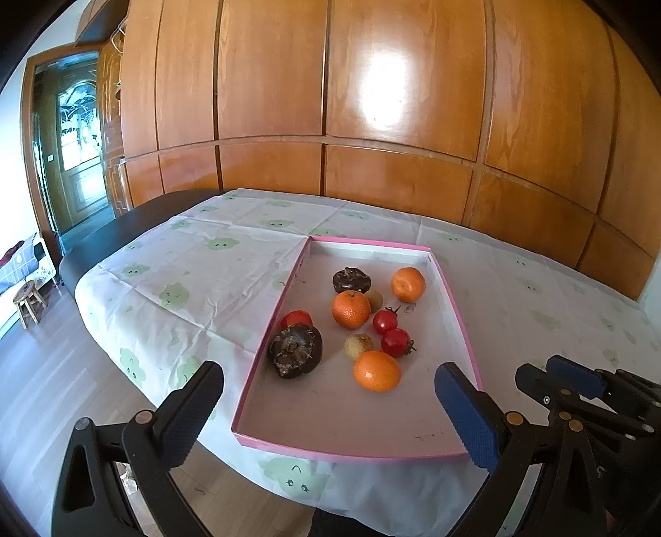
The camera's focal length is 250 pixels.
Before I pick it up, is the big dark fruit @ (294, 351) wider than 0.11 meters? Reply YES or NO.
NO

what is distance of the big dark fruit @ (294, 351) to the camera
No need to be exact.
0.20 meters

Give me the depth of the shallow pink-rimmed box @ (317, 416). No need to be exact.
0.18 meters

